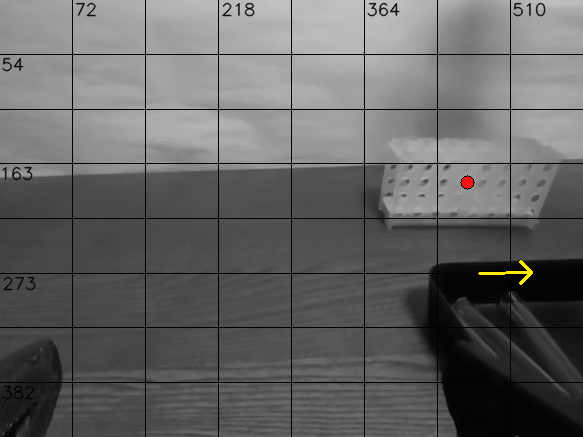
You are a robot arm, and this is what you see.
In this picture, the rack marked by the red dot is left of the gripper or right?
right
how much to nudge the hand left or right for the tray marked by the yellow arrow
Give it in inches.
9.3 inches to the right
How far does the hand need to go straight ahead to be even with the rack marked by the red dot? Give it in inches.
14.7 inches
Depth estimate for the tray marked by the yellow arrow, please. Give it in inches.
13.7 inches
